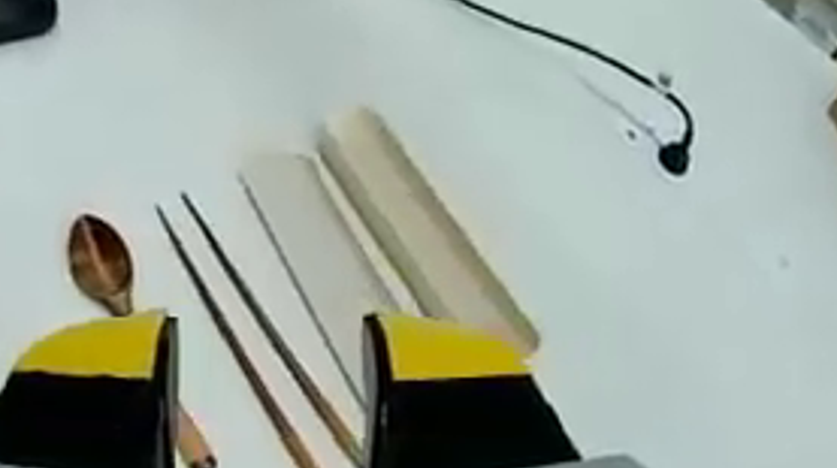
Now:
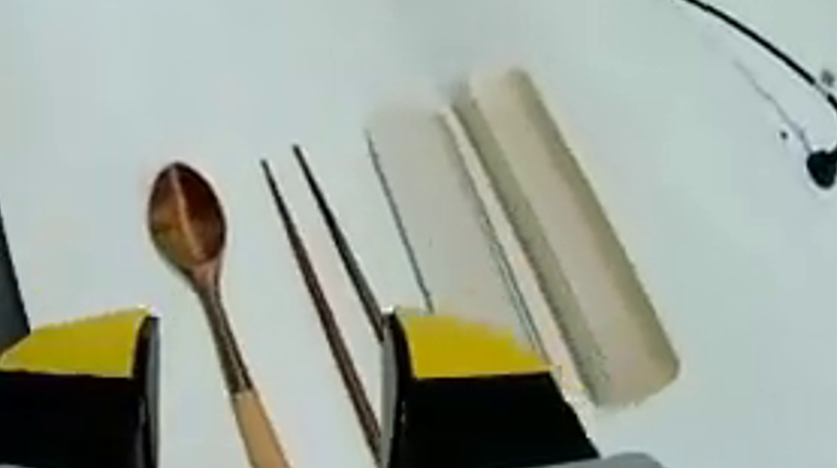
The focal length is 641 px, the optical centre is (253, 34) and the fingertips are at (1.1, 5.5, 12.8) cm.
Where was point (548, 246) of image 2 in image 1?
[409, 254]
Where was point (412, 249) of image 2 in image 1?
[292, 270]
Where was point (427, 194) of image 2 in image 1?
[300, 223]
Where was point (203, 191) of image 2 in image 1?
[111, 236]
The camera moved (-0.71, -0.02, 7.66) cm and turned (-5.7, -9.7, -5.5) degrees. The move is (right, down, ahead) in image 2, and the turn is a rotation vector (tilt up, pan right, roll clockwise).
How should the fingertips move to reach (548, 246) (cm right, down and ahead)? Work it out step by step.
Same point in image 1: (409, 254)
Lens distortion: too large to triangulate
Estimated depth ≈ 33.0 cm
Right of the camera ≈ 17.1 cm
Down from the camera ≈ 12.4 cm
From the fingertips = (right, down, depth) - fingertips = (17.1, 12.4, 33.0) - (1.1, 5.5, 12.8) = (16.0, 6.9, 20.2) cm
If I closed now, would that point be between the fingertips? no
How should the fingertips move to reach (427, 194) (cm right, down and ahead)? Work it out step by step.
Same point in image 1: (300, 223)
Lens distortion: too large to triangulate
Estimated depth ≈ 36.0 cm
Right of the camera ≈ 10.3 cm
Down from the camera ≈ 9.5 cm
From the fingertips = (right, down, depth) - fingertips = (10.3, 9.5, 36.0) - (1.1, 5.5, 12.8) = (9.2, 4.0, 23.2) cm
If I closed now, would that point be between the fingertips? no
